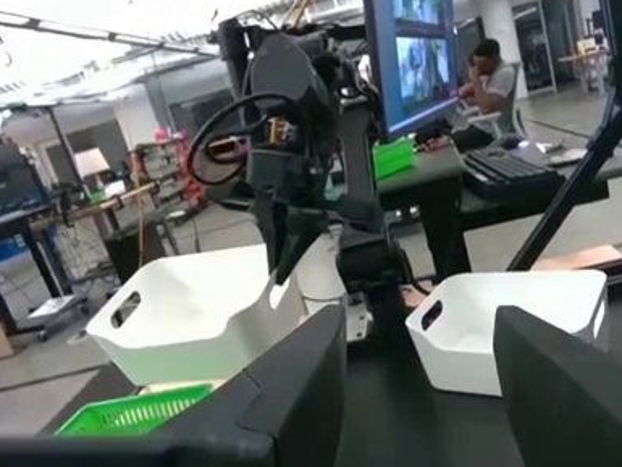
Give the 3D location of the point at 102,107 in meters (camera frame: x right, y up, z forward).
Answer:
(-1.748, 1.070, 4.673)

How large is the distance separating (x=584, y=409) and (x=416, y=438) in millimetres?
473

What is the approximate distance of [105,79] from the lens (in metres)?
4.80

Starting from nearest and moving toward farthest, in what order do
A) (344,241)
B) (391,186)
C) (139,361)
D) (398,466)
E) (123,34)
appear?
(398,466) → (139,361) → (344,241) → (391,186) → (123,34)

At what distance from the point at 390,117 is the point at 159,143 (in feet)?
13.16

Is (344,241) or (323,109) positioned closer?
(323,109)

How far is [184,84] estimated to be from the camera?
4.81m

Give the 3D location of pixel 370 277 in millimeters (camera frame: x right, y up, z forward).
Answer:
(78, -56, 669)

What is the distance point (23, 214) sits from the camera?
3.79 m

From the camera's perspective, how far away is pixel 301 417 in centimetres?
6.8

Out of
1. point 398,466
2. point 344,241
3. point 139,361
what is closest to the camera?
point 398,466

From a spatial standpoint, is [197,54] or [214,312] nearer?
[214,312]

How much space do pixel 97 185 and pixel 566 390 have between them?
4.38 m

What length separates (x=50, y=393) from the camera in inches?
112.49

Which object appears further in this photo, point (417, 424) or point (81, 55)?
point (81, 55)

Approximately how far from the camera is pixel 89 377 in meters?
2.89

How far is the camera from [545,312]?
571mm

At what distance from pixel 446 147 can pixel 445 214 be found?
232 mm

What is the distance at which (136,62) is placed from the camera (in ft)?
15.78

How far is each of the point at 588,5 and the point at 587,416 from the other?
5.08 m

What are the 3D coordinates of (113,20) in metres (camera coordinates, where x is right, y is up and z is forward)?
(-1.609, 1.762, 4.529)

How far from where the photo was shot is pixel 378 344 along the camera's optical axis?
0.70m

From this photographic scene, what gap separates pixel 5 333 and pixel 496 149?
3.62 metres
